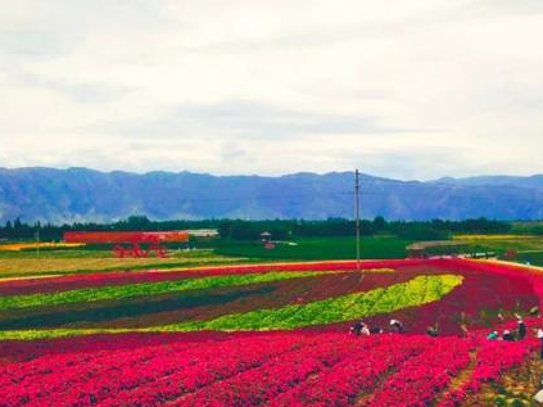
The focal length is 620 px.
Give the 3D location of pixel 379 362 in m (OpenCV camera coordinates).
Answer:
(4.75, 7.08, 27.95)

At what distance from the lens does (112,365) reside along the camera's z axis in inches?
1084

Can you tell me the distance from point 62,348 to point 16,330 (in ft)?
32.2

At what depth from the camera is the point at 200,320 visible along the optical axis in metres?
43.5

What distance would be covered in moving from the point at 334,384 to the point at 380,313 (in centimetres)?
2025

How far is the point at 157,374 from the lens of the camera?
2612cm

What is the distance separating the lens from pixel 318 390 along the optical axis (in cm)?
2387

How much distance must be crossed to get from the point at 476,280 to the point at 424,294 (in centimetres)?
993

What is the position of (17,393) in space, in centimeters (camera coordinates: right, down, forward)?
(-986, 740, 2329)

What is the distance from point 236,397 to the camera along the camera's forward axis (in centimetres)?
2282

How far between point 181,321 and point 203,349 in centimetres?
1237

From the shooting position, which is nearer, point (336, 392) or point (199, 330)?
point (336, 392)

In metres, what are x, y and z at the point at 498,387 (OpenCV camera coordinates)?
(8.90, 7.25, 25.21)

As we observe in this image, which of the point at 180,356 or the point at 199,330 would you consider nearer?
the point at 180,356

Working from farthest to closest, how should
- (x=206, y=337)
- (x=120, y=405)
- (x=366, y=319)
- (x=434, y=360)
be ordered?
(x=366, y=319) > (x=206, y=337) > (x=434, y=360) > (x=120, y=405)

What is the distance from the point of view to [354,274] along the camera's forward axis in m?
68.9

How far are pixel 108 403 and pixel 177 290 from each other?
35.3m

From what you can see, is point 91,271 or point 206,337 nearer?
point 206,337

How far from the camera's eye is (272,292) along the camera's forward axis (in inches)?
2203

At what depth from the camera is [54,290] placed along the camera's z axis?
189ft

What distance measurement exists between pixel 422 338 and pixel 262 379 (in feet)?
40.1

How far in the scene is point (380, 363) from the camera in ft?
91.0

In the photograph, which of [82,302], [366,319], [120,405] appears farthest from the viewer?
[82,302]
